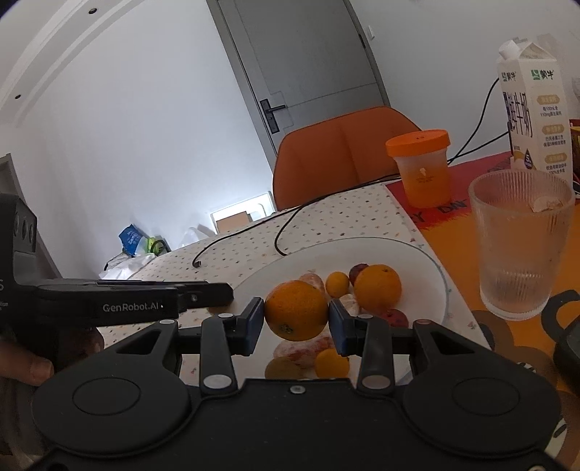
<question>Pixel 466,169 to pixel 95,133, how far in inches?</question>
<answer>95.4 in</answer>
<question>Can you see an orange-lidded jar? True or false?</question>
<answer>true</answer>
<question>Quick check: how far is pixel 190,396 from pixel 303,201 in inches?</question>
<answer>27.8 in</answer>
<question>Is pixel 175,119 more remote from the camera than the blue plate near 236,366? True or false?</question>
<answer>can't see any blue plate</answer>
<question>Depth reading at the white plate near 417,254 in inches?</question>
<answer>8.8 in</answer>
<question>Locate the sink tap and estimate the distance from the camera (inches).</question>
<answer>not in the image</answer>
